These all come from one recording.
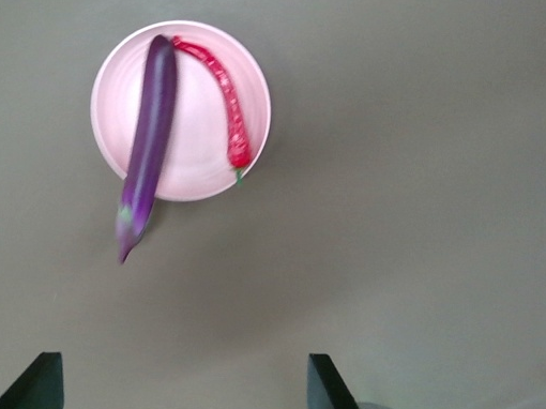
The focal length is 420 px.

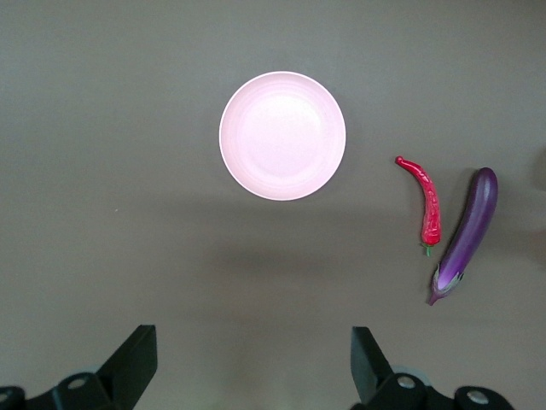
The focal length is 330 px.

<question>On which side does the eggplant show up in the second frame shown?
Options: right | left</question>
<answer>right</answer>
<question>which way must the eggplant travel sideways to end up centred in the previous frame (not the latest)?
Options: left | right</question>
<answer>right</answer>
